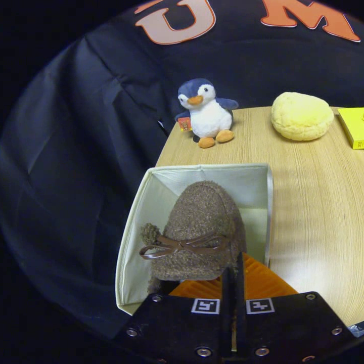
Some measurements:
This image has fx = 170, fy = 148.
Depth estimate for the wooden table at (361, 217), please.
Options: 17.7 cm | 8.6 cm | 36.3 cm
17.7 cm
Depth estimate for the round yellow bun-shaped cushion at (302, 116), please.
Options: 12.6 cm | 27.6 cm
27.6 cm
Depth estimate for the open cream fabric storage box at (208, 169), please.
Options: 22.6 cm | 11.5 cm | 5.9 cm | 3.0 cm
22.6 cm
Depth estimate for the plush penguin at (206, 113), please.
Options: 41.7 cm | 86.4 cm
41.7 cm
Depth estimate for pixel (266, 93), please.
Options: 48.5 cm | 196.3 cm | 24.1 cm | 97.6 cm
48.5 cm
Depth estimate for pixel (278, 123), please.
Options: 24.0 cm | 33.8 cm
33.8 cm
